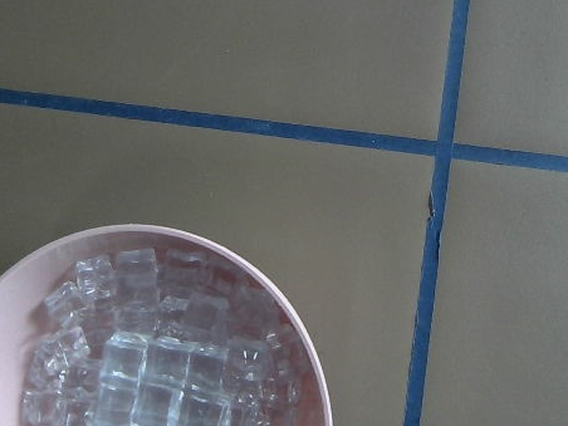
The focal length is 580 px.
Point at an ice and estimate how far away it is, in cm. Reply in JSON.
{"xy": [204, 416], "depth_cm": 32.1}
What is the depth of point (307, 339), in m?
0.284
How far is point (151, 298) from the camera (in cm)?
33.5
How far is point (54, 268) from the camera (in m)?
0.320
